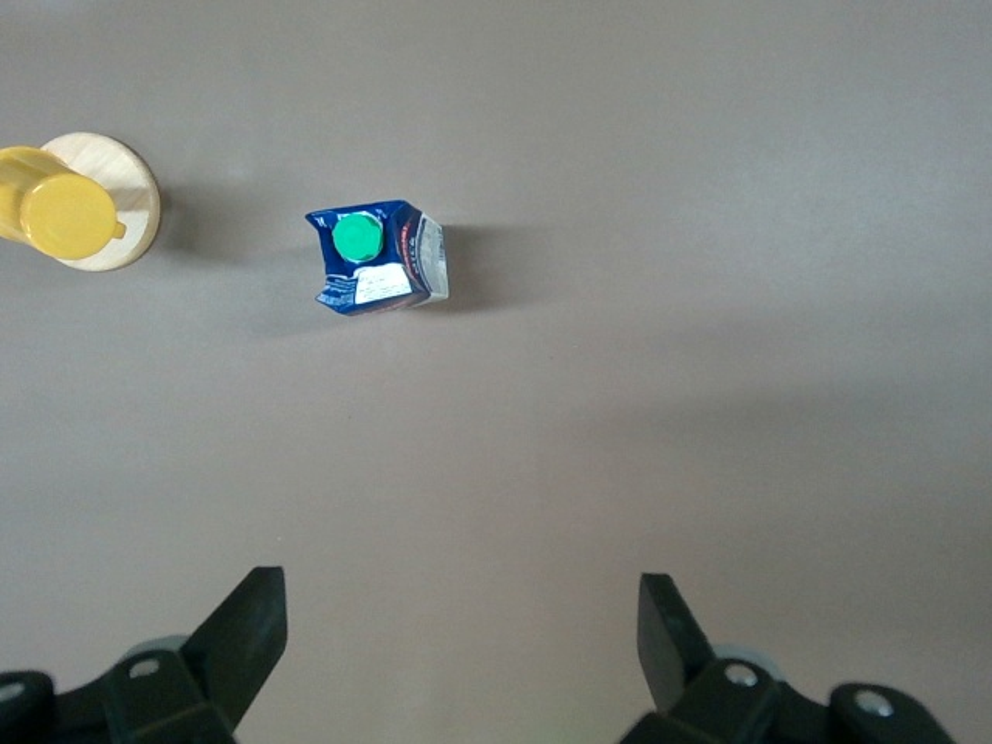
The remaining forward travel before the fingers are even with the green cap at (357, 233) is 25.0cm.
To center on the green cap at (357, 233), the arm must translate left.
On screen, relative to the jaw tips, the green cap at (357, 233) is higher.
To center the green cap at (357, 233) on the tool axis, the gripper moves 8.6cm to the left and 13.8cm up.
